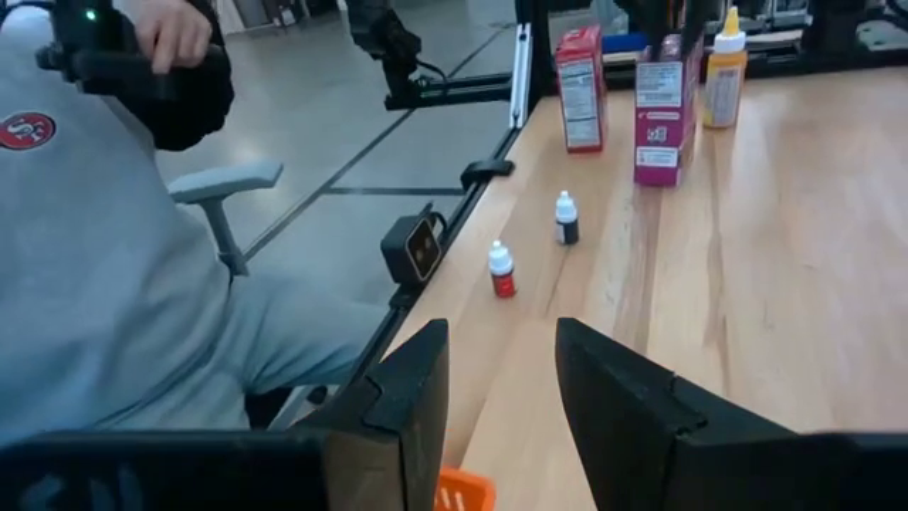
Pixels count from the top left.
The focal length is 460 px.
Suppose the robot picks up the yellow squeeze bottle at (727, 63), then the white-capped small bottle at (565, 207). Which way does its hand move between the picks, left or right?
Answer:
left
To move the yellow squeeze bottle at (727, 63) toward the middle of the image, do I slide it left or right?
Answer:
left
